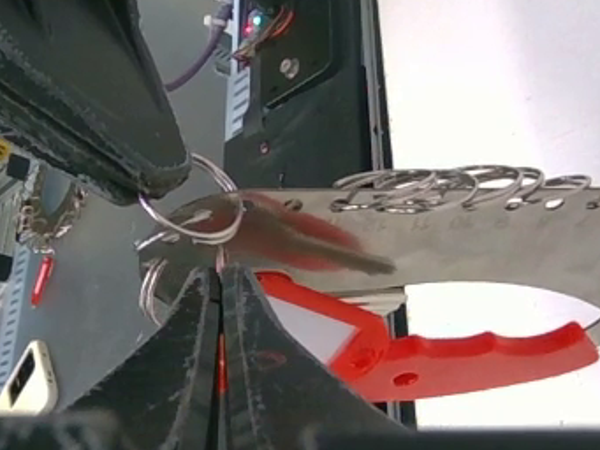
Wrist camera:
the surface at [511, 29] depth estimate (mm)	388
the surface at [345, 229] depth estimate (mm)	168
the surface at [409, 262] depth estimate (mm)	181
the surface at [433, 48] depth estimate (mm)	425
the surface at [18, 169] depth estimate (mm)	853
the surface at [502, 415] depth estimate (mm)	331
